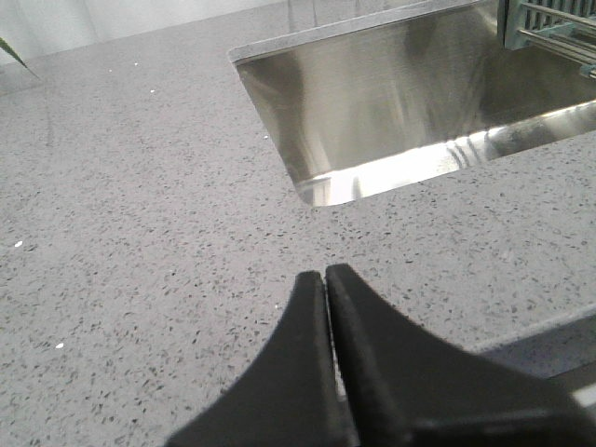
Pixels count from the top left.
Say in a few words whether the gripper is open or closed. It looks closed.
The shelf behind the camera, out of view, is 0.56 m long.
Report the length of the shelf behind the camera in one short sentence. The shelf is 0.56 m long.
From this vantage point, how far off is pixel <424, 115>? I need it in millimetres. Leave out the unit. 644
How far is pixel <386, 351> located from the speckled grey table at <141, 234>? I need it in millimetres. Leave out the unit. 215
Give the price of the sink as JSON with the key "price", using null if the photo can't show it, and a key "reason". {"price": null, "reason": "The price can't be told from the photo."}
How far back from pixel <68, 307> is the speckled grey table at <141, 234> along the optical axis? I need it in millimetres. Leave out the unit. 40
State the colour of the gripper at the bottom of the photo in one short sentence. The gripper is black.
